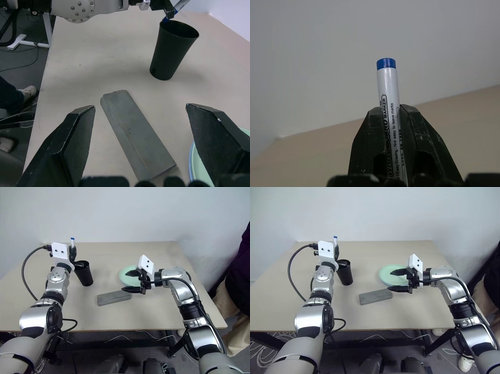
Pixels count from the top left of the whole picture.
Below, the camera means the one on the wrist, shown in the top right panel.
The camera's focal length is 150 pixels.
the white marker at (387, 112) depth (millimetres): 92
the point at (387, 124) depth (millimetres): 90
the point at (372, 134) range from camera (millimetres): 67
Distance (the white marker at (387, 112), the point at (430, 147)) (millimetres): 37
distance camera to the point at (430, 147) (millimetres): 60
the point at (361, 130) distance to camera (millimetres): 73
